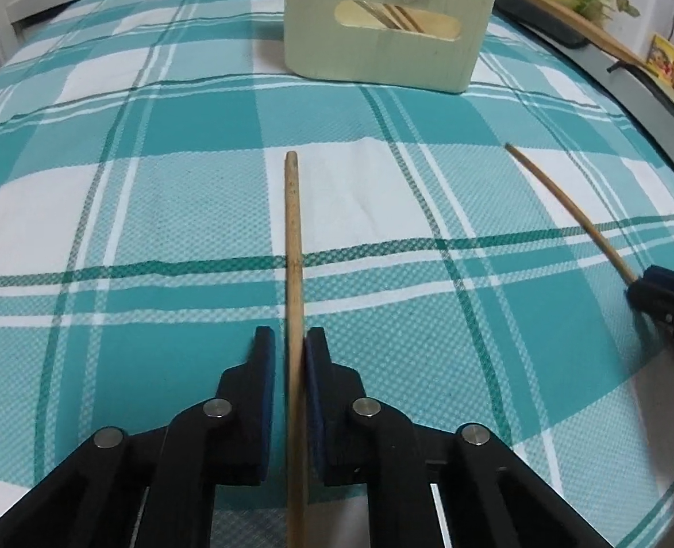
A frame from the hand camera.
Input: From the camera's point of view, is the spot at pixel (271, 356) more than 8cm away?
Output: Yes
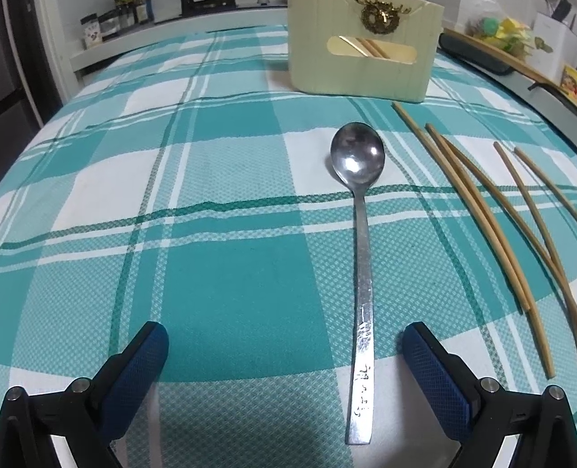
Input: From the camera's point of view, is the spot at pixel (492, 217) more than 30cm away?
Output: No
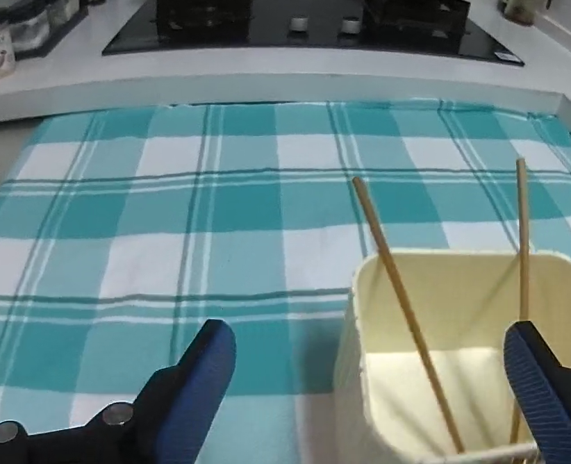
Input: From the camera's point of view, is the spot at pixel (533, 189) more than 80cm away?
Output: No
